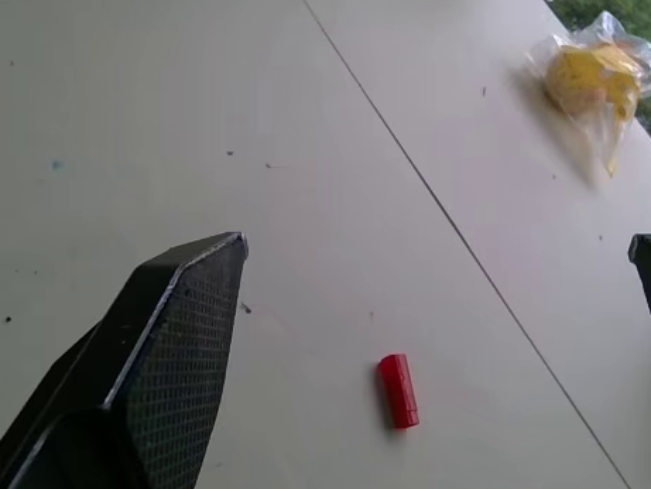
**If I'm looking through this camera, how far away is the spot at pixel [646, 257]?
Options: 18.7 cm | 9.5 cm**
9.5 cm

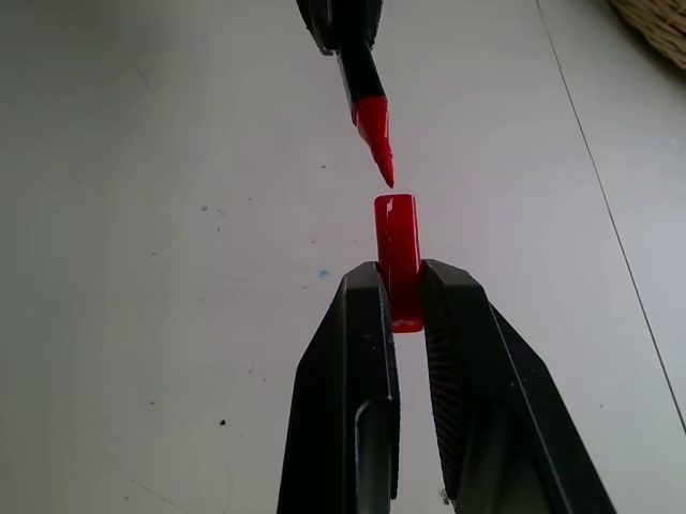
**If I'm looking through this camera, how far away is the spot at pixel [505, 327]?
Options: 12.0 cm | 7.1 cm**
7.1 cm

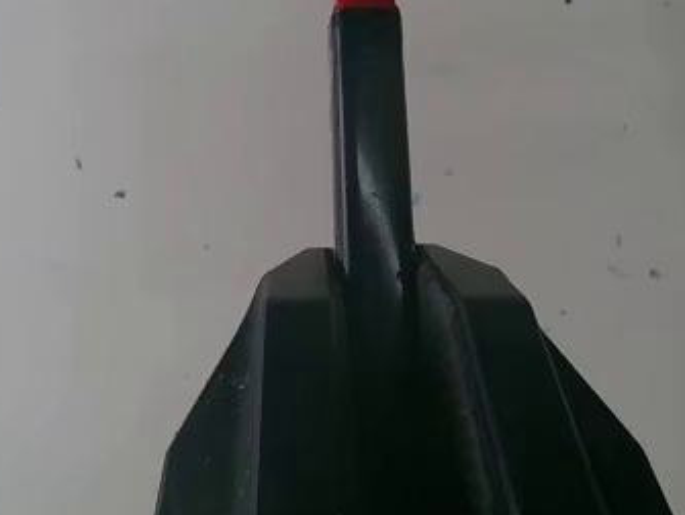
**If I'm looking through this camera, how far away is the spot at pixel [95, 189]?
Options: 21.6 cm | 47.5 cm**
21.6 cm

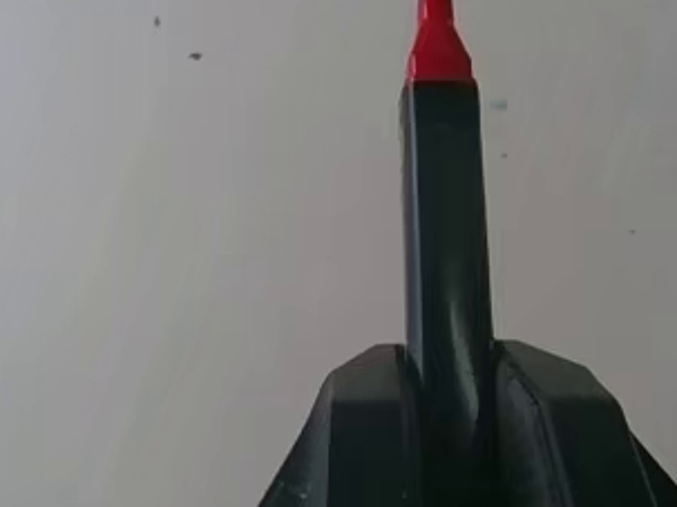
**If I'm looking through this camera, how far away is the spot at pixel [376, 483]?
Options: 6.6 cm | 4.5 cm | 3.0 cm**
6.6 cm

